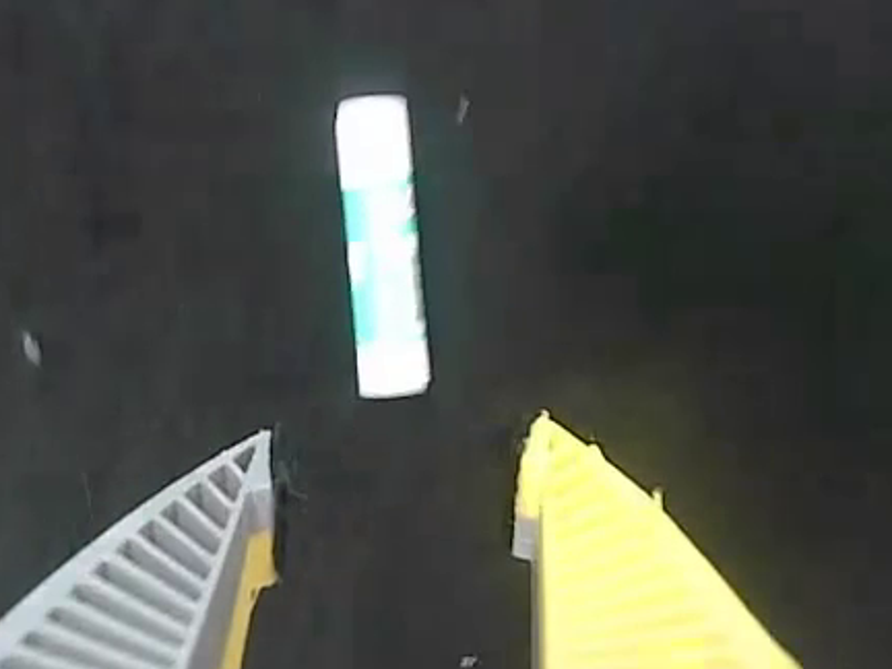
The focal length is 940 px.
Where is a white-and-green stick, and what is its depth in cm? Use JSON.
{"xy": [380, 246], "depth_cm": 26.3}
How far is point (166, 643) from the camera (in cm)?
9.2
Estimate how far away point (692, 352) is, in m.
0.274
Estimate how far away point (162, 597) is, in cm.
10.0
